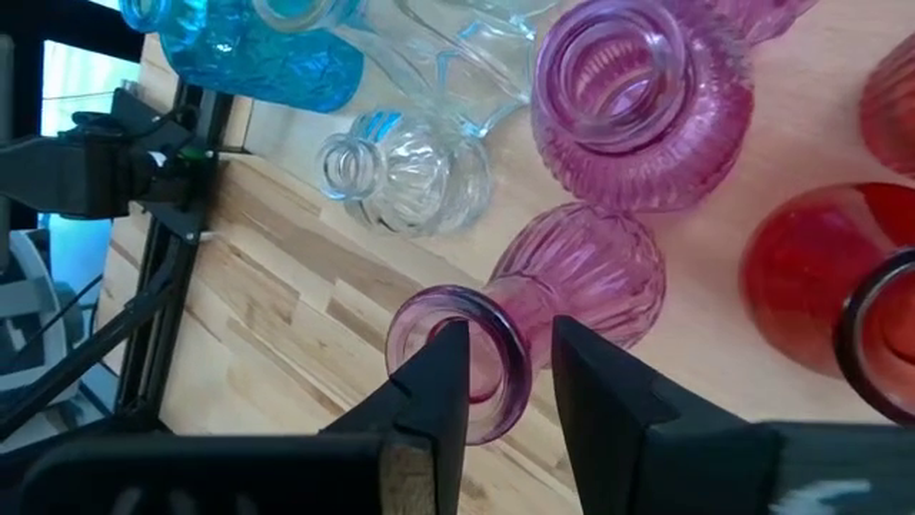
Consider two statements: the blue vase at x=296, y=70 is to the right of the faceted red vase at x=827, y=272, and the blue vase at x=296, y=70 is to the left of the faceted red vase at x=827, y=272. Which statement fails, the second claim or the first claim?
the first claim
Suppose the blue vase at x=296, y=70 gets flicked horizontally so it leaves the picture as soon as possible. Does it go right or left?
left
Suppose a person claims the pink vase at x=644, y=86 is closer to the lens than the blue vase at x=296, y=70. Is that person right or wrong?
right
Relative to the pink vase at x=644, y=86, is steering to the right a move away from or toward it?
toward
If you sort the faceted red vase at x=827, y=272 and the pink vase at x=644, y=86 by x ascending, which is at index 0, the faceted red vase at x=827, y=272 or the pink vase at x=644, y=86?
the pink vase
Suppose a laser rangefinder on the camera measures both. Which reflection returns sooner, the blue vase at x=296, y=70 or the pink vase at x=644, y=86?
the pink vase
